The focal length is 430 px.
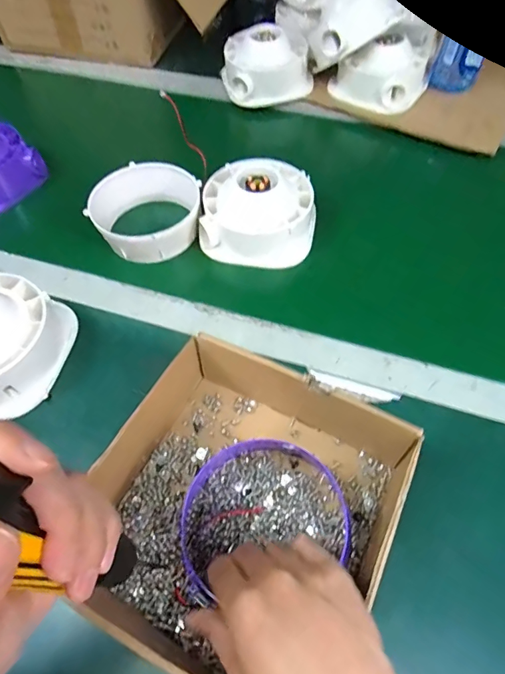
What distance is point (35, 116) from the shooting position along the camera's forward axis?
2.696 feet

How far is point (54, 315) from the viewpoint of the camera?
0.456 metres

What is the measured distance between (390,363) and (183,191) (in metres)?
0.361

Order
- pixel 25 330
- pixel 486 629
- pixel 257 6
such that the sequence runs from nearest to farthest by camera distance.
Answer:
pixel 486 629 → pixel 25 330 → pixel 257 6

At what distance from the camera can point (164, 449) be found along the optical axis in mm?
377

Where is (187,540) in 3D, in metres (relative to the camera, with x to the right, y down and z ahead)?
(-0.050, 0.157, 0.334)

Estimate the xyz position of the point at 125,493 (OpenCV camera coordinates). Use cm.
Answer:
(-10.5, 12.9, 35.7)

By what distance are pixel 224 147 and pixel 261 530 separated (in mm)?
639

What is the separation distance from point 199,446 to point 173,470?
0.029 meters

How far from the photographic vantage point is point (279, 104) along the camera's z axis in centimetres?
67.6

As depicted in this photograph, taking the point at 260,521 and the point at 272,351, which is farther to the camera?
the point at 272,351

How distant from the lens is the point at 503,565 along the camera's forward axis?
0.328 m

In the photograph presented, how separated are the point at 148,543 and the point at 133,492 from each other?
0.142 feet

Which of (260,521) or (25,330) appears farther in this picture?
(25,330)

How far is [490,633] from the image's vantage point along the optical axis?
0.992 feet

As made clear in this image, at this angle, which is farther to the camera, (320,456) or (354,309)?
(354,309)

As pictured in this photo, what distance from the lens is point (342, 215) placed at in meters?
0.732

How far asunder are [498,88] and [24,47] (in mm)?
798

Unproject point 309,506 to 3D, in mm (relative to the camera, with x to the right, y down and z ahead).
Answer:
(46, 136, 347)

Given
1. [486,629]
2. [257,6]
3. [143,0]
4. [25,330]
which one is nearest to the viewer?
[486,629]

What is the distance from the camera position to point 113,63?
734mm

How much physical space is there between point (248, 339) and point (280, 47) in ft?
1.571

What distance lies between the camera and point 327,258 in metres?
0.755
